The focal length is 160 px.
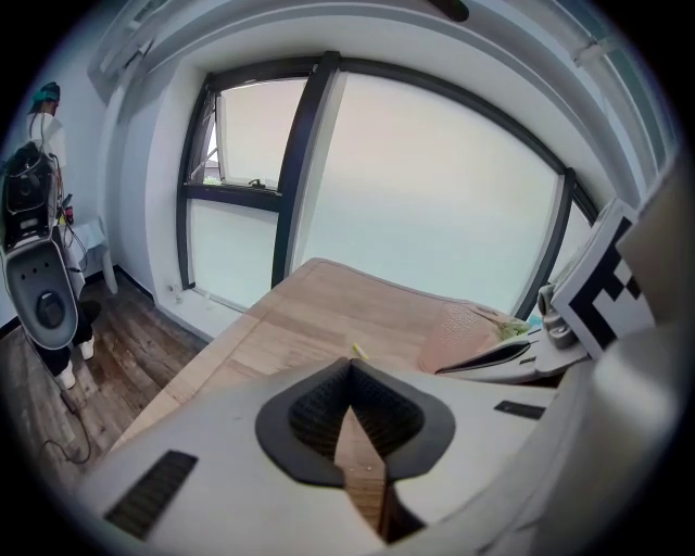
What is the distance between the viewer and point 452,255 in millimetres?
820

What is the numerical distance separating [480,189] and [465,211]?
15.8 centimetres

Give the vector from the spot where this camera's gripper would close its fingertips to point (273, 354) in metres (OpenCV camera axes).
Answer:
(-0.099, 0.044, 0.072)

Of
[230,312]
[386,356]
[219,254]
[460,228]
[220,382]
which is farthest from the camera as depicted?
[230,312]

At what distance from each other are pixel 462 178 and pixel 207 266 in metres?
1.749

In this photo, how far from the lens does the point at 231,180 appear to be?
1.063m

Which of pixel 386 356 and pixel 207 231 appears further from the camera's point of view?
pixel 207 231

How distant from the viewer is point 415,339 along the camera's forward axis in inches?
10.99

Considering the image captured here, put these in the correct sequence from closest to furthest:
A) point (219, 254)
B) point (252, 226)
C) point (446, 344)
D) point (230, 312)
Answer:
point (446, 344), point (252, 226), point (219, 254), point (230, 312)

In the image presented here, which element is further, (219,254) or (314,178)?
(219,254)

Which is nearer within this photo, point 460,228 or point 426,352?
point 426,352

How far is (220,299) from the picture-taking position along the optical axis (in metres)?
1.109

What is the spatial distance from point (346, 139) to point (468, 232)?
812mm

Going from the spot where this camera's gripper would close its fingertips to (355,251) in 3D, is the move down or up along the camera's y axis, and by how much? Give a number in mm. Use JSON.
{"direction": "up", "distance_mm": 188}

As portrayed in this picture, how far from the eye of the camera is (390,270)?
0.897 meters

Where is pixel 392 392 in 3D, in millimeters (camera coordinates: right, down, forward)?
(22, 55, 66)

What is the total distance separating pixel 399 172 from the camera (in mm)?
717

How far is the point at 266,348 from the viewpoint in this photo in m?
0.187

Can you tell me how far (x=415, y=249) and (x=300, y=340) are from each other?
79.5 cm

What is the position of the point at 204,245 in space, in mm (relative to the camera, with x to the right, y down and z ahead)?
(-1036, -221, 970)

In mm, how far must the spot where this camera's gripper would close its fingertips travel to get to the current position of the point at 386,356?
143

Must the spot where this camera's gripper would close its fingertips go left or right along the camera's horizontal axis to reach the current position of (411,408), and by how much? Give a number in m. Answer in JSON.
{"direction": "right", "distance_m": 0.019}

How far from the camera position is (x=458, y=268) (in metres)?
0.839

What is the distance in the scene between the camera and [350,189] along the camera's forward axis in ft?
2.555

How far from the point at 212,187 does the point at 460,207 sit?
4.733 ft

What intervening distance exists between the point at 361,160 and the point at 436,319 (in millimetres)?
791

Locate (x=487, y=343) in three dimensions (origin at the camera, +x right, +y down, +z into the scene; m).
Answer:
(0.343, 0.165, 0.311)
